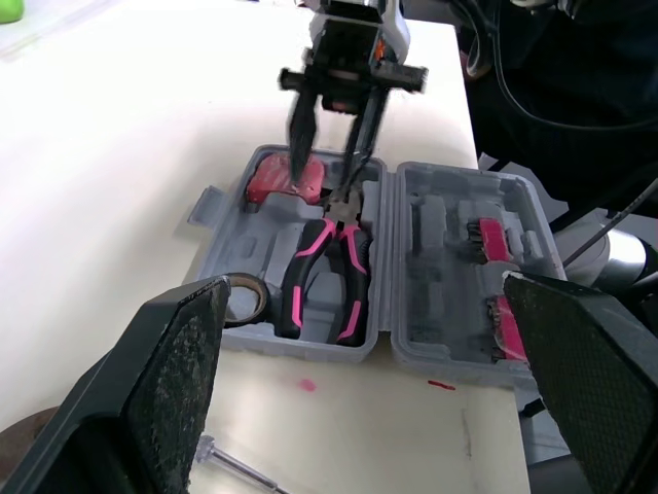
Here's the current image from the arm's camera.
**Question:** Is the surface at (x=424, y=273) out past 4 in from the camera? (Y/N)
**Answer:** Y

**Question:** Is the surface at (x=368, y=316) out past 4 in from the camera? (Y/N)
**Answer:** Y

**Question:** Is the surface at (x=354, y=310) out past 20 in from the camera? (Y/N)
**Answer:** N

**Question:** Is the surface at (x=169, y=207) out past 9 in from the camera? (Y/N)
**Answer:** Y

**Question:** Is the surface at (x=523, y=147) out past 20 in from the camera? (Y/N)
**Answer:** Y

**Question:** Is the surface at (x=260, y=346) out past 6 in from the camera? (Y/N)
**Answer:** Y

